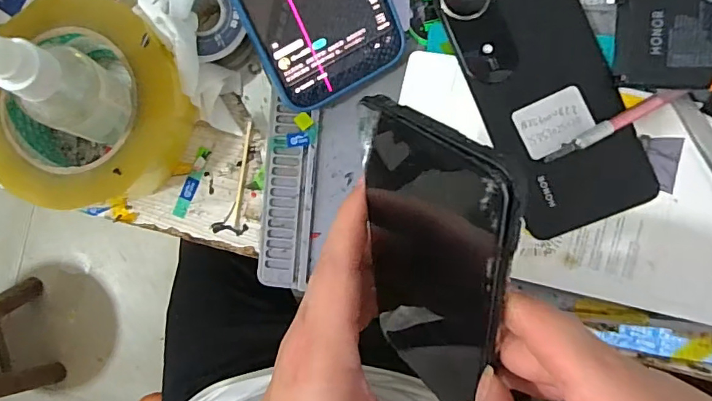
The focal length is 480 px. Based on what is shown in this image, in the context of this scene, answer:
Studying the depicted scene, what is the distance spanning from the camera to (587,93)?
30.2 cm

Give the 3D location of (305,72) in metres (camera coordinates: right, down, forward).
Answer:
(-0.031, -0.074, 0.277)

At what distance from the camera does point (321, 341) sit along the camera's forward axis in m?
0.21

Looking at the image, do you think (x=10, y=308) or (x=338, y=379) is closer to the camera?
(x=338, y=379)

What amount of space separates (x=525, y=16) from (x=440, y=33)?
0.05m

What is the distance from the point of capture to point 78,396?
3.247ft

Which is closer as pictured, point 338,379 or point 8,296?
point 338,379

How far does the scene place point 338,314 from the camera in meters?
0.21

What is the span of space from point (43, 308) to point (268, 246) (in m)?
0.94

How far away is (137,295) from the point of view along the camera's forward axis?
103.4cm

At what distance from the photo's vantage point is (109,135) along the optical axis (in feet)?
0.85

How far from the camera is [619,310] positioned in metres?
0.30

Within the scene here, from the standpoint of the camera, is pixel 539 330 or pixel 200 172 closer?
pixel 539 330

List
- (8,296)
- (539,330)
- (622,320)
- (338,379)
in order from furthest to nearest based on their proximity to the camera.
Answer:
1. (8,296)
2. (622,320)
3. (338,379)
4. (539,330)

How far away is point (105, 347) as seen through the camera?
1.00 meters

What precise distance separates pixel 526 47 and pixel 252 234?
19.8 cm

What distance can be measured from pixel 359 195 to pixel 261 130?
10.7 centimetres

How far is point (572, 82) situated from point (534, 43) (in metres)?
0.03

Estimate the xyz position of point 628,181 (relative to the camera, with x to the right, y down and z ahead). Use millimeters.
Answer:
(150, -11, 303)

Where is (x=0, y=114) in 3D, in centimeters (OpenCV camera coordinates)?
(-20.2, -4.9, 24.4)

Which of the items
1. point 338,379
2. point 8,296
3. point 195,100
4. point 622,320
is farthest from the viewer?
point 8,296

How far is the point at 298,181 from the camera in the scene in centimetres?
29.6

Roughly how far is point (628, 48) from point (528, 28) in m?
0.05
